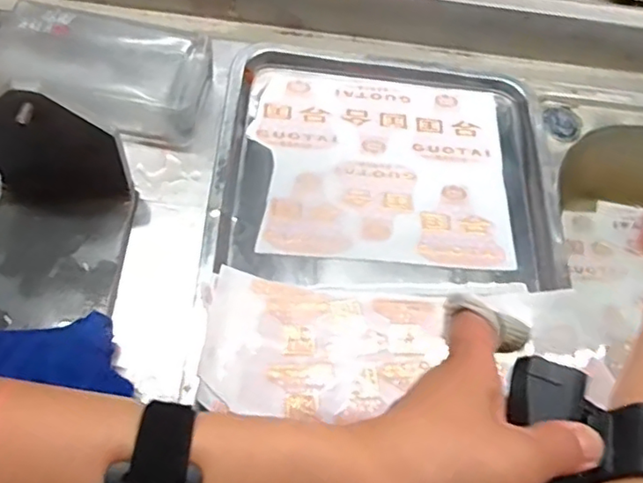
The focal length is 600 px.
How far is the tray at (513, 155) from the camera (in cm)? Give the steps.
Edges: (211, 175), (558, 215)
Real size ≈ 29.9 cm
Size in the image = sqrt((558 - 211)^2 + (215 - 175)^2) = 349 px
Distance = focal length * real size / size in the image = 600 * 29.9 / 349 = 51.4 cm
